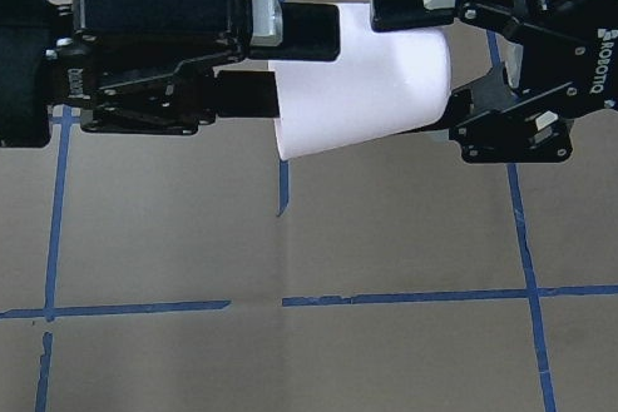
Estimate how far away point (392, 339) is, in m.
0.86
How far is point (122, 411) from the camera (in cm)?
84.4
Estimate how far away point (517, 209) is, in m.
0.91
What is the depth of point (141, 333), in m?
0.88
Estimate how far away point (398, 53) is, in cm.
40.9
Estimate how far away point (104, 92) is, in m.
0.36
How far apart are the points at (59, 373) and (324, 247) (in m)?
0.30
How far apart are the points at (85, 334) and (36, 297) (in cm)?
7.0
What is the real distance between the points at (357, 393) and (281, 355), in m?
0.09
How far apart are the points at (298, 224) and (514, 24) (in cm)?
52.4
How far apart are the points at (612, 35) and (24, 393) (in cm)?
63.9
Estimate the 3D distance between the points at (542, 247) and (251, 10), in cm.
63.0
